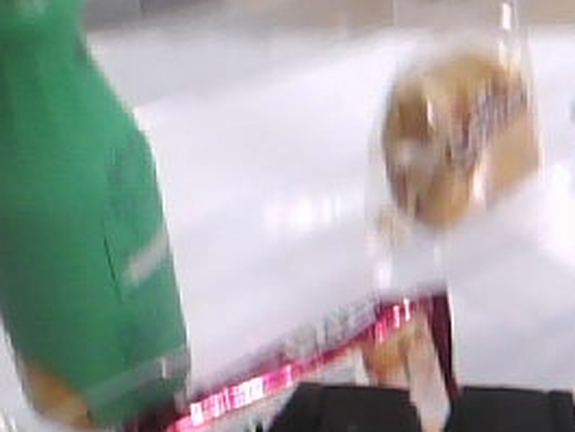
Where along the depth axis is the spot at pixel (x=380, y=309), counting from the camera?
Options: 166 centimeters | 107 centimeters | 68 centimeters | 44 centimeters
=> 44 centimeters
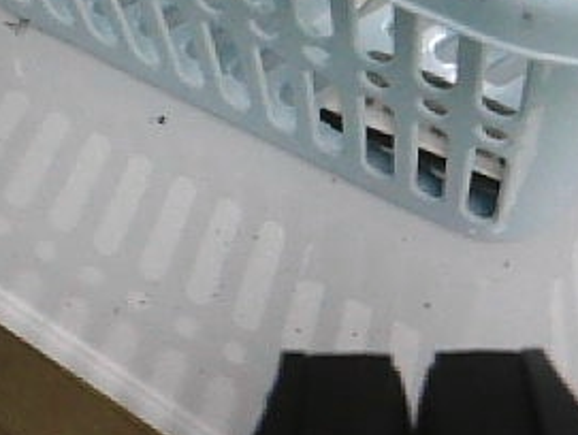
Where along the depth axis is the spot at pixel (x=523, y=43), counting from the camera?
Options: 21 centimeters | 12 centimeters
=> 21 centimeters
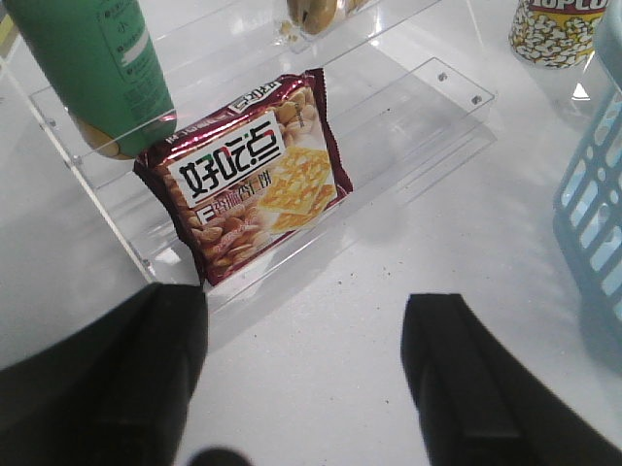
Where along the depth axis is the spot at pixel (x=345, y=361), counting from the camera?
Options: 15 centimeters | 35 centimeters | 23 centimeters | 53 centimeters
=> 35 centimeters
